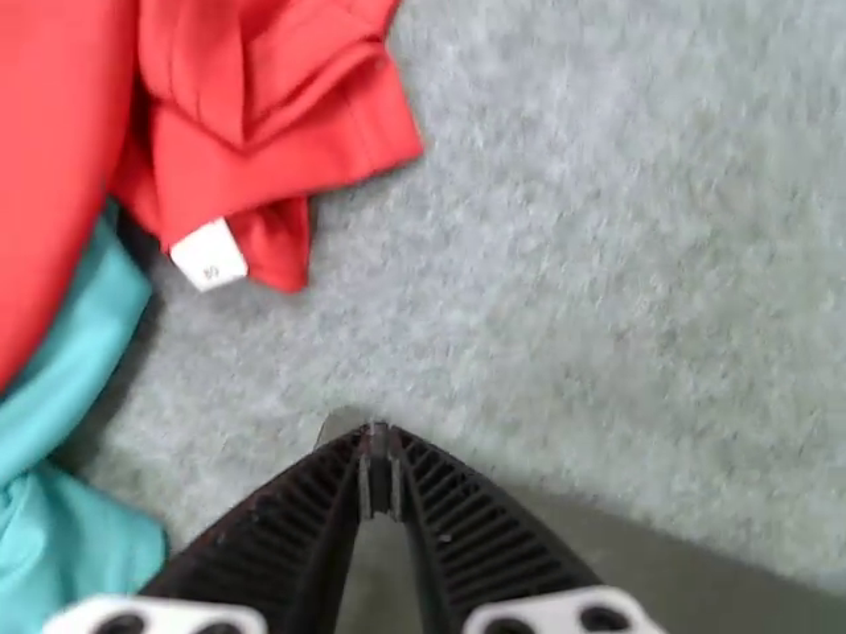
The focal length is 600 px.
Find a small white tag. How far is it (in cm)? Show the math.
Pixel: (209, 258)
Edges: (183, 272), (237, 244)
Size in pixels = √((237 − 183)² + (272 − 244)²) = 61 px
Actual size ≈ 1.6 cm
Distance = focal length × actual size ÷ size in pixels = 600 × 1.6 ÷ 61 = 15.7 cm
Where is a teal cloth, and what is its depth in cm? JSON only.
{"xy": [74, 544], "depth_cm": 17.4}
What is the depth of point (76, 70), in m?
0.151
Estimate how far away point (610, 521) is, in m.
0.202
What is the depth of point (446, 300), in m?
0.191
